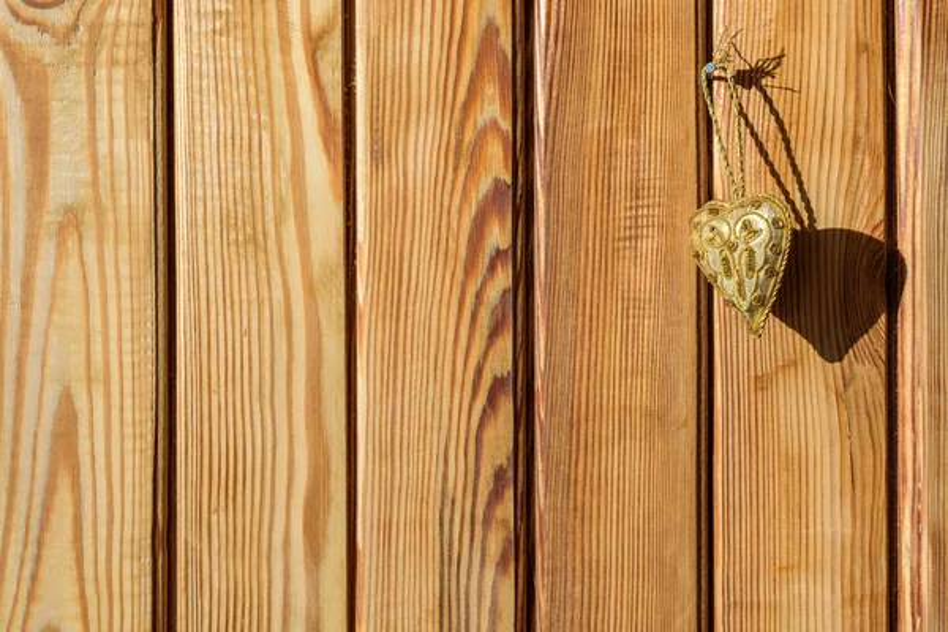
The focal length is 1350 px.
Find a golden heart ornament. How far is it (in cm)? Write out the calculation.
Position in the image: (744, 252)
Endpoints: (737, 201), (757, 337)
Size in the image = √((757 - 737)² + (337 - 201)²) = 137 px
Physical size ≈ 7.4 cm
Distance from the camera = focal length · physical size / size in the image = 1350 · 7.4 / 137 = 72.9 cm
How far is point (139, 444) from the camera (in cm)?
76.5
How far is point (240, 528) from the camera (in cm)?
76.8
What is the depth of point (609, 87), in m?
0.78
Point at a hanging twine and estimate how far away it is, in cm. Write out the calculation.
Position in the image: (737, 111)
Endpoints: (722, 38), (738, 198)
Size in the image = √((738 - 722)² + (198 - 38)²) = 161 px
Physical size ≈ 9.1 cm
Distance from the camera = focal length · physical size / size in the image = 1350 · 9.1 / 161 = 76.3 cm
